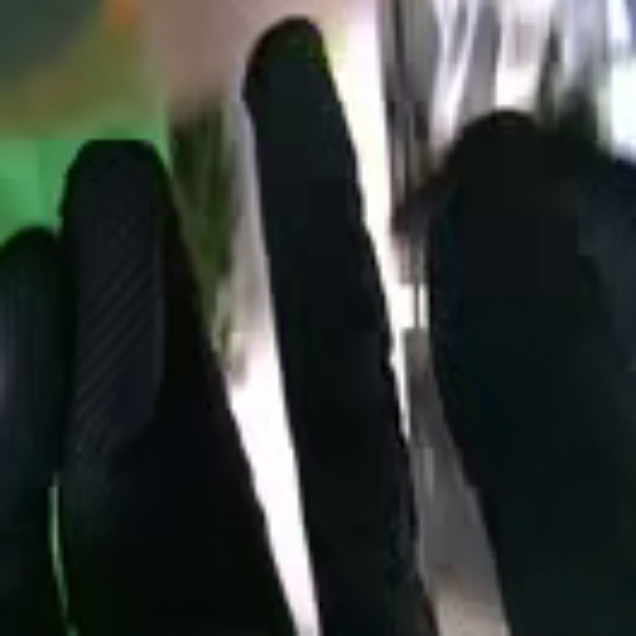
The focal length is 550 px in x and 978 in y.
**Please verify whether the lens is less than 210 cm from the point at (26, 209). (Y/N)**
Y.

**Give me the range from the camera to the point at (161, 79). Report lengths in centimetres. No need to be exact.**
The depth is 44 cm.

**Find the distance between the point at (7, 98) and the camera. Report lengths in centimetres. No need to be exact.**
The camera is 35 cm from the point at (7, 98).

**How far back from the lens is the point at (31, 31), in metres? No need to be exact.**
Estimated at 0.29 m.

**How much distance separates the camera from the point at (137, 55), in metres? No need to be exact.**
0.38 m from the camera.

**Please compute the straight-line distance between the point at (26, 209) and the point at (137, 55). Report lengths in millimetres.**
931 mm

